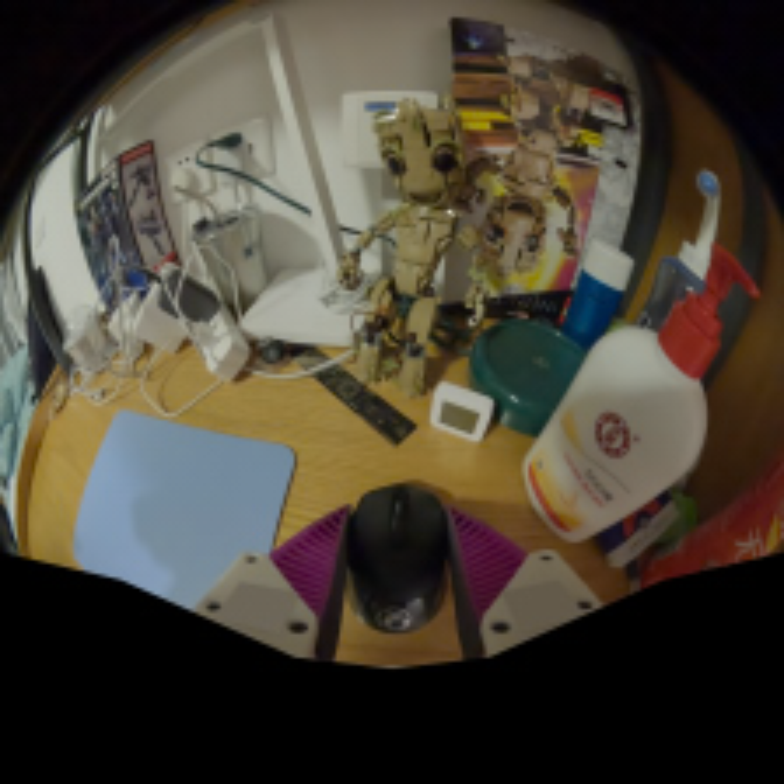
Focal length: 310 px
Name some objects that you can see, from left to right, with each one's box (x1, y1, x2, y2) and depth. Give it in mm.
1. white power adapter: [133, 284, 186, 354], 271 mm
2. wooden robot figure: [340, 98, 469, 396], 164 mm
3. small white digital clock: [430, 382, 494, 441], 220 mm
4. wooden robot figure: [458, 130, 578, 326], 254 mm
5. green round container: [469, 318, 584, 438], 241 mm
6. blue bottle with white cap: [560, 238, 634, 350], 204 mm

